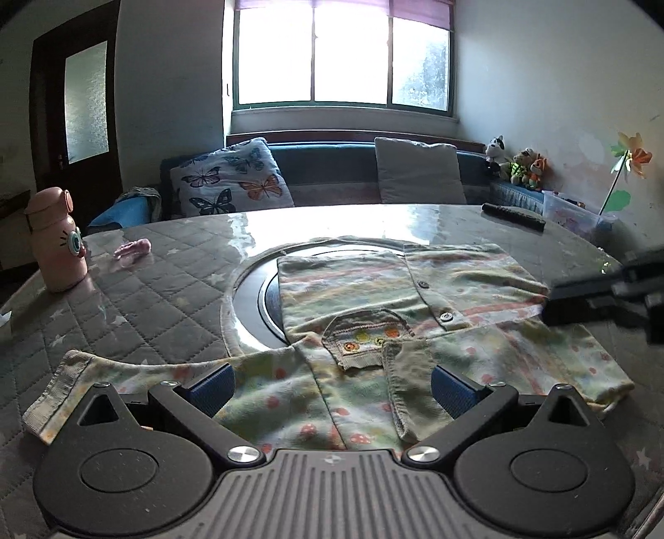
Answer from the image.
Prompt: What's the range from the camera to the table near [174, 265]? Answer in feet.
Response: 1.3

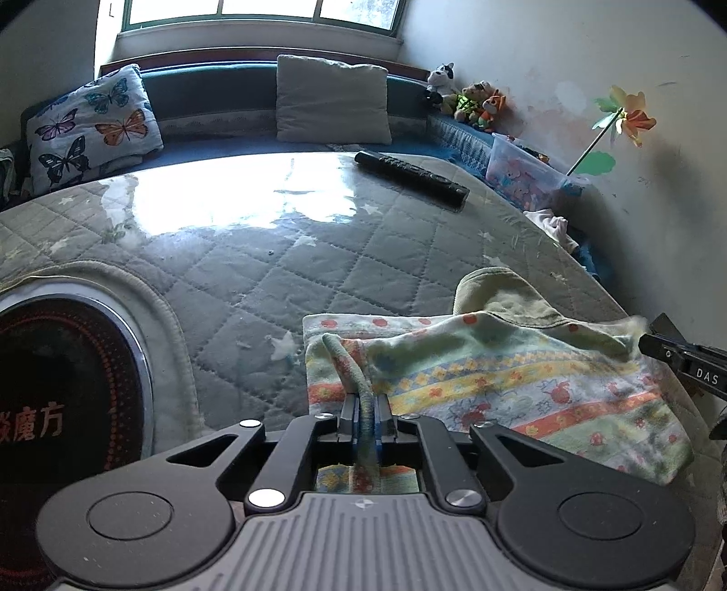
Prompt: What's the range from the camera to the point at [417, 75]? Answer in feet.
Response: 6.2

